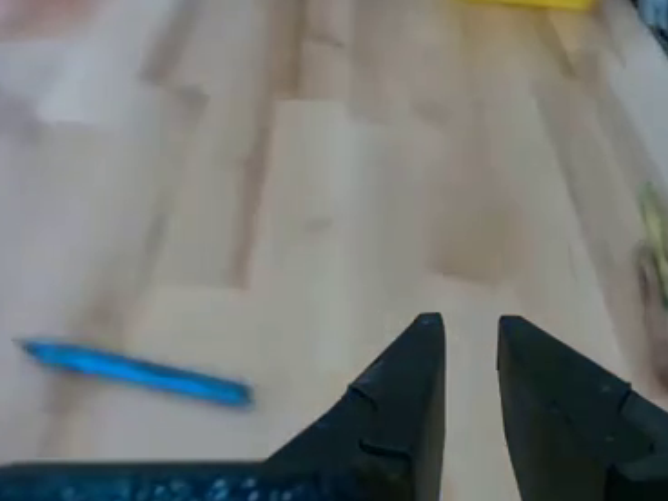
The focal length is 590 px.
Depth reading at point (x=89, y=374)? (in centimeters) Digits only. 24.7
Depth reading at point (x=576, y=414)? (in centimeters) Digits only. 6.6
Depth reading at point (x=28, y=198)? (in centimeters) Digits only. 31.0
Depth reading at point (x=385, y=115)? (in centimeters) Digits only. 37.8
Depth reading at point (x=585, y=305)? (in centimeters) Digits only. 28.1
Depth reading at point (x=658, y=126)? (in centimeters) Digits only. 39.4
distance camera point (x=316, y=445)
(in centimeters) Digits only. 6.2
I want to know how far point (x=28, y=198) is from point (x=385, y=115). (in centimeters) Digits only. 20.4
